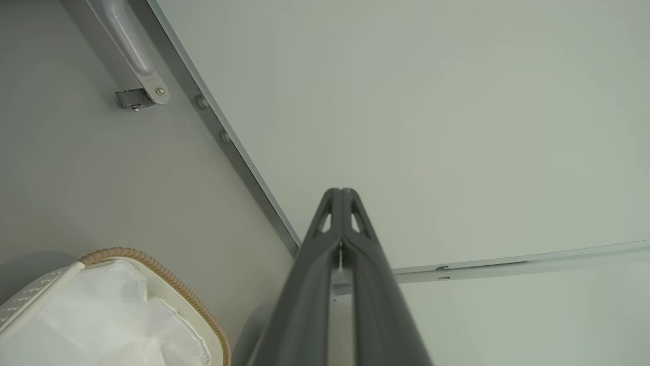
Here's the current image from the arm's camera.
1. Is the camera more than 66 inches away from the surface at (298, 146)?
No.
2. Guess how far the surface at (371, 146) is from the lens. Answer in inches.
25.0 inches.
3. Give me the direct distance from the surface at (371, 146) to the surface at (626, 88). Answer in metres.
0.475 metres.
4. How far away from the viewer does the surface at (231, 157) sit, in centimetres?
77.6 centimetres.
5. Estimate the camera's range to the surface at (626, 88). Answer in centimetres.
44.9 centimetres.
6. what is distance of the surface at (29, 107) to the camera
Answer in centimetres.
39.0 centimetres.
